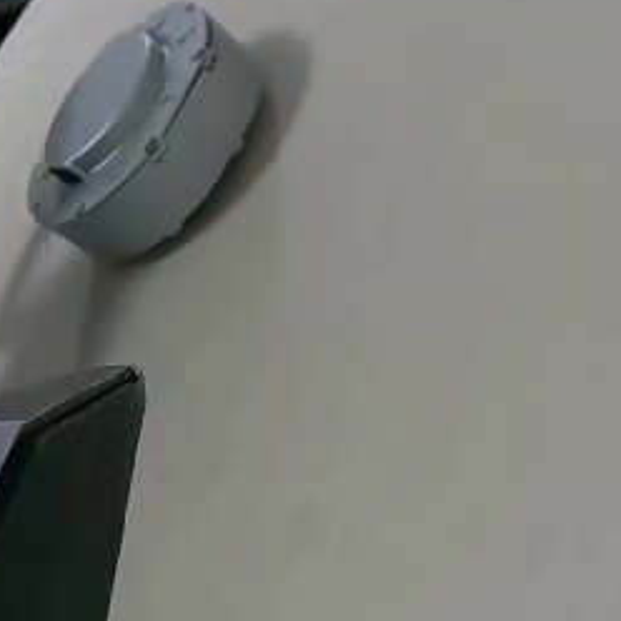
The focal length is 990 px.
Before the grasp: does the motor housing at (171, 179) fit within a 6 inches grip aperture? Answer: yes
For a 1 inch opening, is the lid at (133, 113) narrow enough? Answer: no
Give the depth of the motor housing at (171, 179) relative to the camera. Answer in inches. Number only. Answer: 11.7
